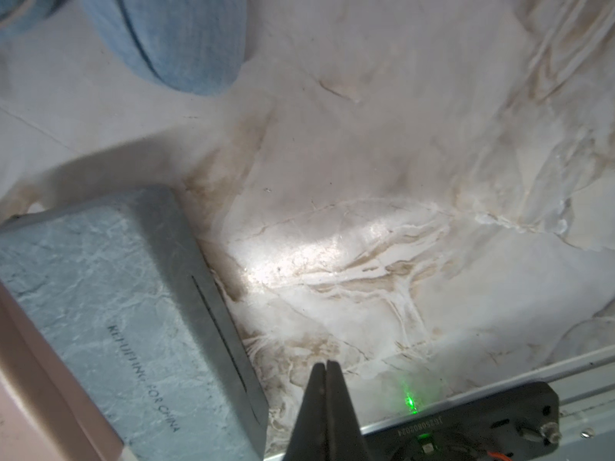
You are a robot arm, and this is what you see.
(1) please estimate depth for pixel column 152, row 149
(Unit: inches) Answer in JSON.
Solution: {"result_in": 5.0}
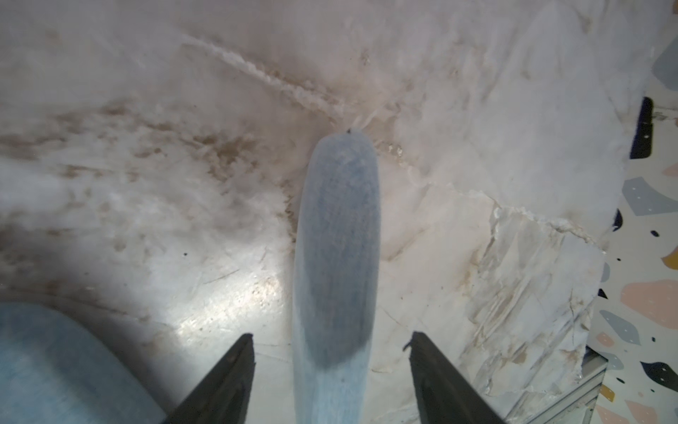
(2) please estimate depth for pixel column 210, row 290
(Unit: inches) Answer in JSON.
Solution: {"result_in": 4.8}
